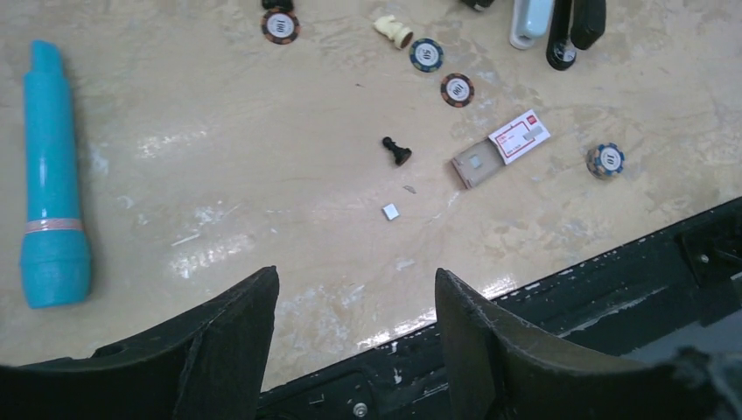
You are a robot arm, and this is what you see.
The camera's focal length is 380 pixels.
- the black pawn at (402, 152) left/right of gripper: right
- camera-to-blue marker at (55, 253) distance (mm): 298
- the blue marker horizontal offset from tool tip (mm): 249 left
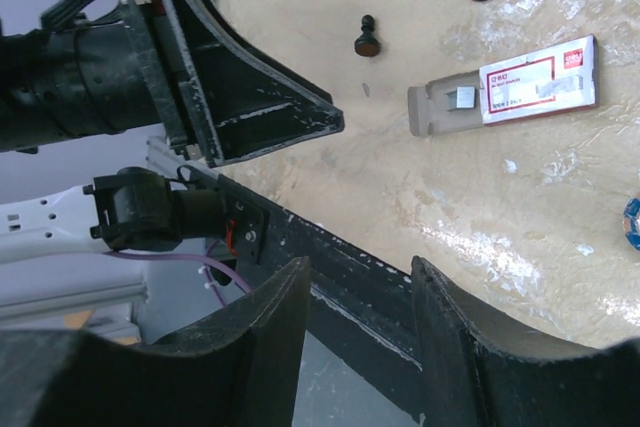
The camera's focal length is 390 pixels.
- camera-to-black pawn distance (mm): 317
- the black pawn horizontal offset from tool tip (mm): 6 right
